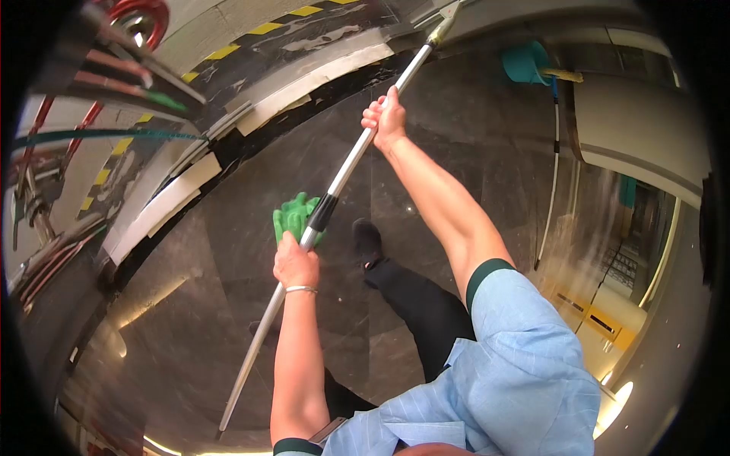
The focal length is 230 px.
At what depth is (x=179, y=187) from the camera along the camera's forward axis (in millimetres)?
583

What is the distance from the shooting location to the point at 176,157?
0.535m

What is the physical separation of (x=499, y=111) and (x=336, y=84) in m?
0.847

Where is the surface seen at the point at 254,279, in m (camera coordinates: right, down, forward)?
(-0.409, 0.184, 0.813)

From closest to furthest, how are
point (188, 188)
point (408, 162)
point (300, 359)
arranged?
point (300, 359), point (408, 162), point (188, 188)

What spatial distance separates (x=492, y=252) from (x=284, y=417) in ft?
1.235

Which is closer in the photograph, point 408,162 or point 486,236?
point 486,236

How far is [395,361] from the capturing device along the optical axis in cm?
125.5

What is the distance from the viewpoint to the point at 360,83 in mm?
683

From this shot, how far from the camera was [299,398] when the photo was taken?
27.4cm

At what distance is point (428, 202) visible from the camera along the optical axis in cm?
35.4

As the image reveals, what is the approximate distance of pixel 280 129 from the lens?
654 millimetres

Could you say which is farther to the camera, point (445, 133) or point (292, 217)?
point (445, 133)

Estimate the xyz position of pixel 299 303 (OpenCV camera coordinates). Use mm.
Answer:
(-105, 122, 377)

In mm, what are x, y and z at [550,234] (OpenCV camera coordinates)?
(1736, 26, 1618)

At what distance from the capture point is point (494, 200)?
1.041m

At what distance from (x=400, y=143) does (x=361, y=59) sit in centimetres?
51.9

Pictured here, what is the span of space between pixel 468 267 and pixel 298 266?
11.15 inches

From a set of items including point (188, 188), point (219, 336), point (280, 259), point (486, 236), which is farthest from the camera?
point (219, 336)

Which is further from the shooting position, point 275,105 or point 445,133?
point 445,133

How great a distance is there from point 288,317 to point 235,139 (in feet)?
1.847

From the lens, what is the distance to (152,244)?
59.4 centimetres

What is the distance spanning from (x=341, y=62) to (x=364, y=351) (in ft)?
4.316
